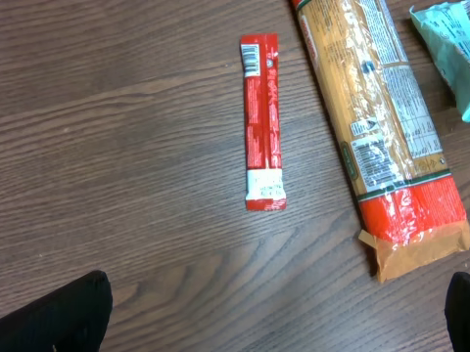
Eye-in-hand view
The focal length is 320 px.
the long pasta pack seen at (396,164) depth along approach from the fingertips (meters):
0.165
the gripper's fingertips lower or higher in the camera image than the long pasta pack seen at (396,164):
lower
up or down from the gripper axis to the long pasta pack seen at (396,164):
down
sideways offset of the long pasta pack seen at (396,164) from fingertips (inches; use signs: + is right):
3.9
